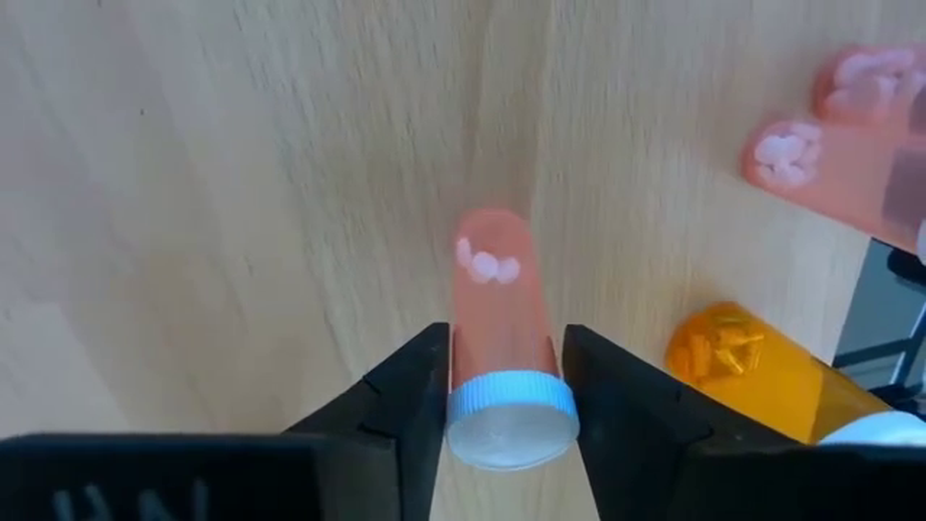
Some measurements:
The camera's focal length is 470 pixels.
Vertically, in the tool's frame, how far is it from the tool tip's line to the pink translucent medicine bottle @ (497,313), in m?
up by 0.006 m
Vertically, in the tool's frame, how far is it from the tool tip's line to the orange bottle @ (753,368)?
a) up by 0.029 m b) down by 0.029 m
b
Would you say the orange bottle @ (753,368) is left or right of the gripper?
a) left b) right
b
how far left-right is the pink translucent medicine bottle @ (497,313) relative to the hand
(Unit: m)
left by 0.003 m
Quick check: fingertips to the orange bottle @ (753,368), along the approach axis, how far?
a) 0.017 m b) 0.036 m
b
